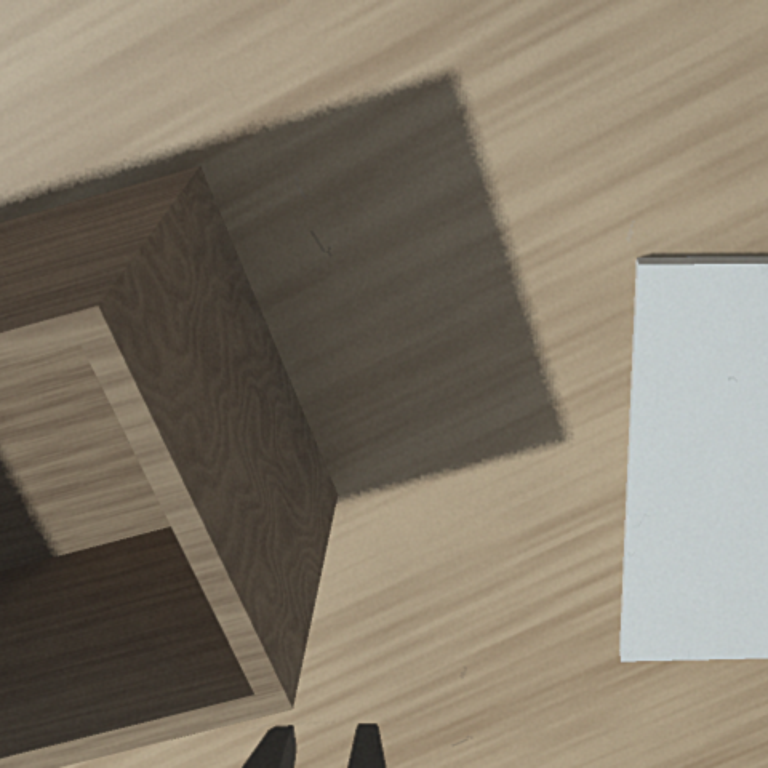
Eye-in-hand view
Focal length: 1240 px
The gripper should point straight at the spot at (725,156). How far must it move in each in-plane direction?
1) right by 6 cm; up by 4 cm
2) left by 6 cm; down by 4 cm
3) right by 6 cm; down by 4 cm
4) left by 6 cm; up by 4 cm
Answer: 1
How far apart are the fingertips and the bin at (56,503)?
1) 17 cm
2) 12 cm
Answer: 2
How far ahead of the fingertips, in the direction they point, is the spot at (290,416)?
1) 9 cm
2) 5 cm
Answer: 1
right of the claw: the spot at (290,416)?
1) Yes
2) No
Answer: 2
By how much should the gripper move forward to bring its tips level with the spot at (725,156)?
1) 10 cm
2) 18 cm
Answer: 1
